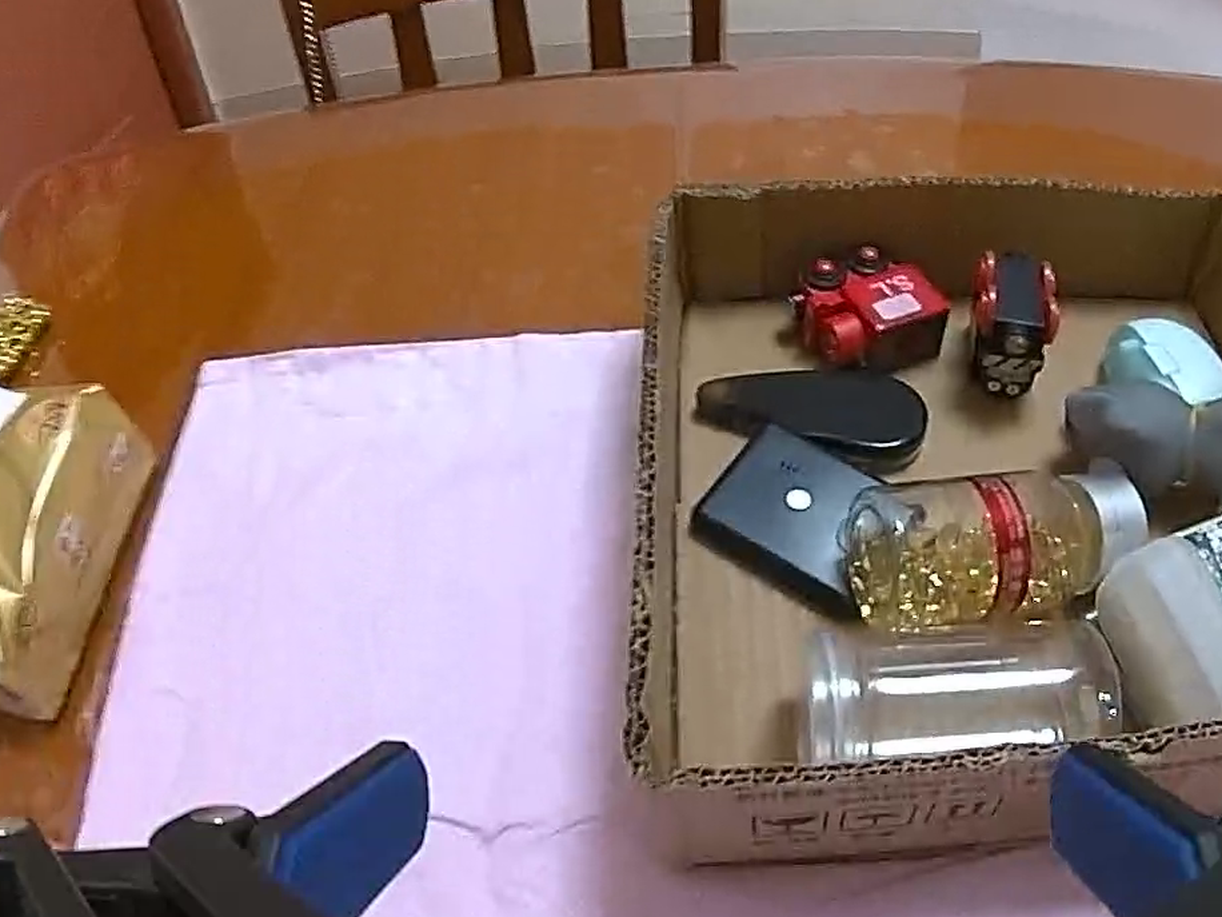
Does the red toy car at (881, 317) fit in 4 centimeters of space side to side? Answer yes or no.
Answer: No
i need the depth for the red toy car at (881, 317)
Answer: Roughly 37.6 centimeters
